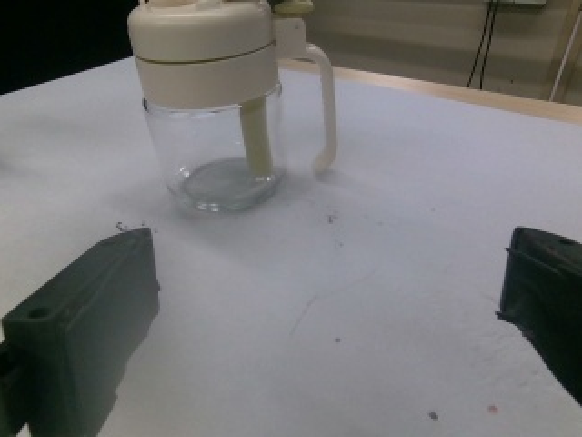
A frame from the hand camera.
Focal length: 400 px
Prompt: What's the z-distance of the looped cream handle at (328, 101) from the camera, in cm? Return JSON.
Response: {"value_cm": 24.9}

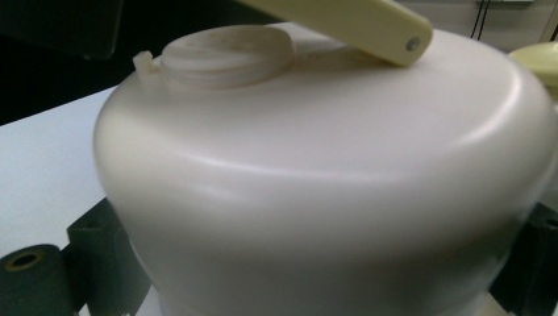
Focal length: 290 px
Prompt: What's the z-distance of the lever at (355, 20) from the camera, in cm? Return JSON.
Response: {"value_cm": 6.5}

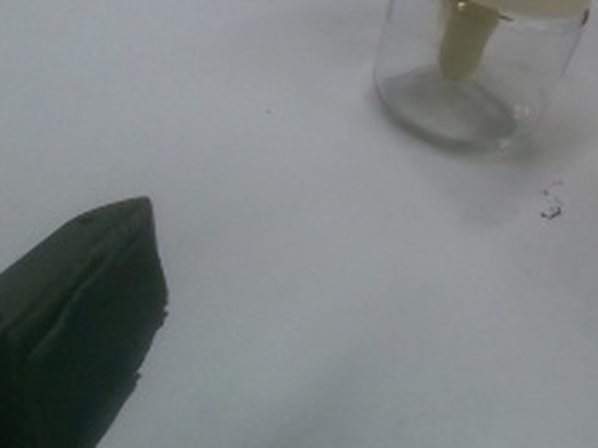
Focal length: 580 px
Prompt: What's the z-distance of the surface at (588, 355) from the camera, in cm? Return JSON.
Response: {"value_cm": 19.2}

